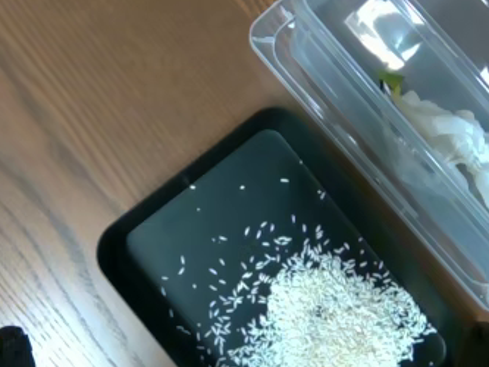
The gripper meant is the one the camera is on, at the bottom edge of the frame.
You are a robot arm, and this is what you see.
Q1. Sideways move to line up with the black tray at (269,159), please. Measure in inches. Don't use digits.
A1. One inch right

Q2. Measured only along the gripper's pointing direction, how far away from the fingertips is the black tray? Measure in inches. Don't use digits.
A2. Twelve inches

